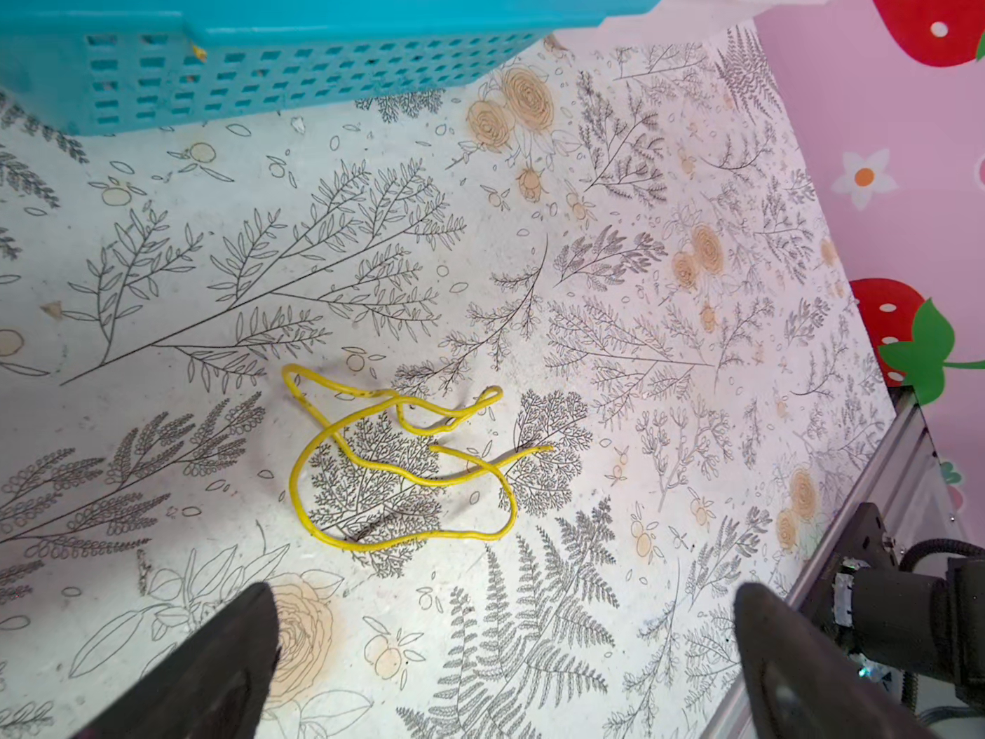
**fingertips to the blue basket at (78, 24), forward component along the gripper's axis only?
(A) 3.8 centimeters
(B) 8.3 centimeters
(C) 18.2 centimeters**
A

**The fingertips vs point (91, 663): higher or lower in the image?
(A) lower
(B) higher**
B

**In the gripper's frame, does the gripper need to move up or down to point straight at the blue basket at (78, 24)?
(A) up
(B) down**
A

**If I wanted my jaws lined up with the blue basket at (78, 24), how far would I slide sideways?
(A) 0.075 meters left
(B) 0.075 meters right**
A

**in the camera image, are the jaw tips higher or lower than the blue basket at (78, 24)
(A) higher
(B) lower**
B

